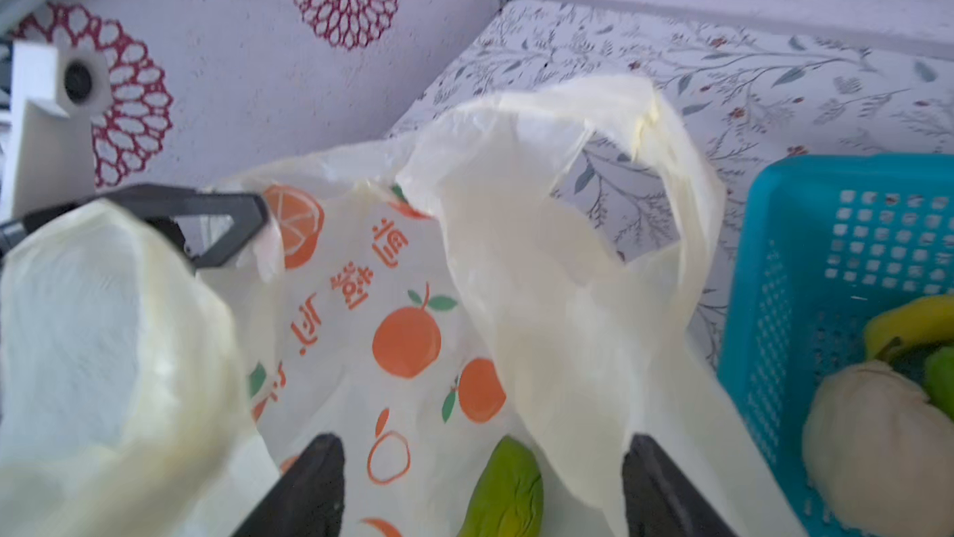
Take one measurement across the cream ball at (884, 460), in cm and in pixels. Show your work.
Real size ≈ 7.5 cm
Edge pixels: (831, 512), (939, 409)
Size in the image = sqrt((939 - 831)^2 + (512 - 409)^2) = 149 px
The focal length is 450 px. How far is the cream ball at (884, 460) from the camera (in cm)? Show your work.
Depth = focal length * real size / size in the image = 450 * 7.5 / 149 = 22.7 cm
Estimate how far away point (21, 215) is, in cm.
20.2
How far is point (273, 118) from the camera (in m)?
0.66
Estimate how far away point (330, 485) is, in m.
0.09
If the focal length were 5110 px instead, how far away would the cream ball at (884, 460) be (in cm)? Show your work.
Depth = focal length * real size / size in the image = 5110 * 7.5 / 149 = 257.2 cm
